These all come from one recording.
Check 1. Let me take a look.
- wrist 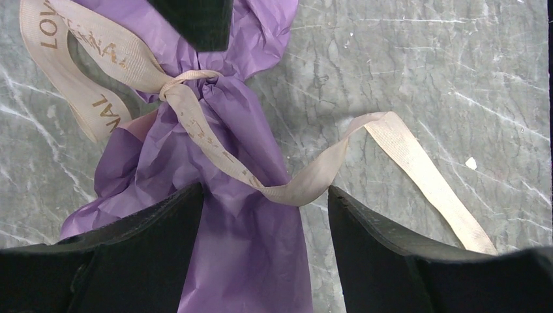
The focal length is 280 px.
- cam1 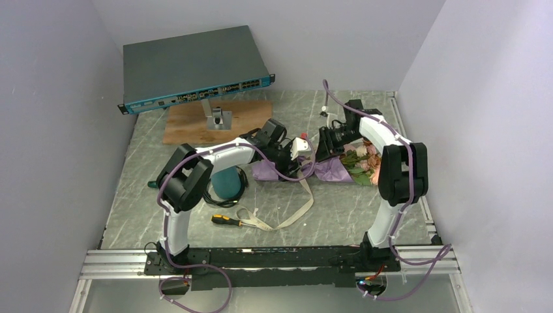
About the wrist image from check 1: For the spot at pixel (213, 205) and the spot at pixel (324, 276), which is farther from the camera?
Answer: spot at pixel (324, 276)
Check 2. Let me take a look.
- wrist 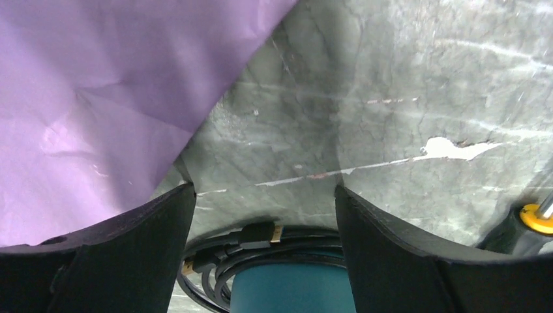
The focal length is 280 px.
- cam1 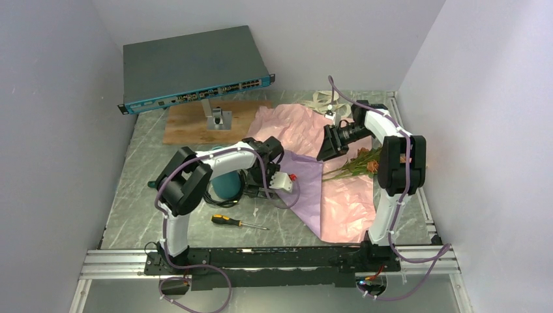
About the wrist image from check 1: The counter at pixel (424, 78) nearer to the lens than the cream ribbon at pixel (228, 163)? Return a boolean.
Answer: false
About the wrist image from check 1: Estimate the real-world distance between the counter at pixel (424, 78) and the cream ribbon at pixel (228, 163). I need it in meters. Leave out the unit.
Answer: 0.185
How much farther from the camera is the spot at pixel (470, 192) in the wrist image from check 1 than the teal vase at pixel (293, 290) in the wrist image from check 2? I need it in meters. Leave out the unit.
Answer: 0.062
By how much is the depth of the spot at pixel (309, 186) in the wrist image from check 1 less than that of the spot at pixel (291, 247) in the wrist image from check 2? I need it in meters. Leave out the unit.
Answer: 0.042
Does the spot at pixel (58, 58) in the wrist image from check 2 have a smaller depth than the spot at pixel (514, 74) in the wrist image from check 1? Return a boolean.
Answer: true
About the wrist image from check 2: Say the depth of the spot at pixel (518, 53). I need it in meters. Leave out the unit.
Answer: 0.099
